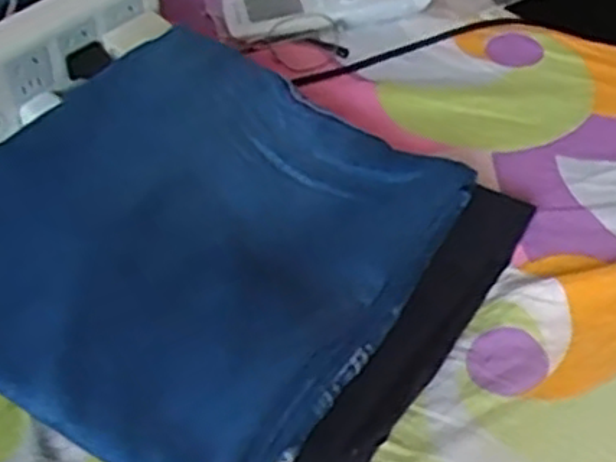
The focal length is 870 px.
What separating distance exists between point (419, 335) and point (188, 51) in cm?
21.8

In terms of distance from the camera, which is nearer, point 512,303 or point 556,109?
point 512,303

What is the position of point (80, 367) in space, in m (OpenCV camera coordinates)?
(-0.109, 0.065, 0.407)

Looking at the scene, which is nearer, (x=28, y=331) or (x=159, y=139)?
(x=28, y=331)

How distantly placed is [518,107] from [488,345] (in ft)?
0.647

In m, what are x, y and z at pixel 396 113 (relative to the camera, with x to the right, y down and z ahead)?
(0.060, -0.080, 0.598)

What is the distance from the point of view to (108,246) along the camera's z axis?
0.453 meters

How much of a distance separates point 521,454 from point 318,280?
133 millimetres

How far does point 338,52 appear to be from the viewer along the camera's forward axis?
64.3cm

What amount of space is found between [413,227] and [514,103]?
167 millimetres

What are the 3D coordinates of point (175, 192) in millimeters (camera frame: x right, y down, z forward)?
(-75, -22, 486)

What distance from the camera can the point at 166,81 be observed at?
1.658 ft

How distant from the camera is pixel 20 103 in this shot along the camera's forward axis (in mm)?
561

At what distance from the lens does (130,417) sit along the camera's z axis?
39.2 cm

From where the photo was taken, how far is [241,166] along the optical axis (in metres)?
0.506

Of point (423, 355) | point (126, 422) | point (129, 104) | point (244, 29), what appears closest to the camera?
point (126, 422)

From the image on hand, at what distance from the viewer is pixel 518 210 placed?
532 mm

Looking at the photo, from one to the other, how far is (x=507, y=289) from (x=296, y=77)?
23.0 centimetres

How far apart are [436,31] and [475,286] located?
0.811ft

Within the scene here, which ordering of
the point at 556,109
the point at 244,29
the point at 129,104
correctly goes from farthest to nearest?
the point at 244,29 → the point at 556,109 → the point at 129,104

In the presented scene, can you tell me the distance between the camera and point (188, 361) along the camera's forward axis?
0.412 meters

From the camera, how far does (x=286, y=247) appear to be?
473 millimetres
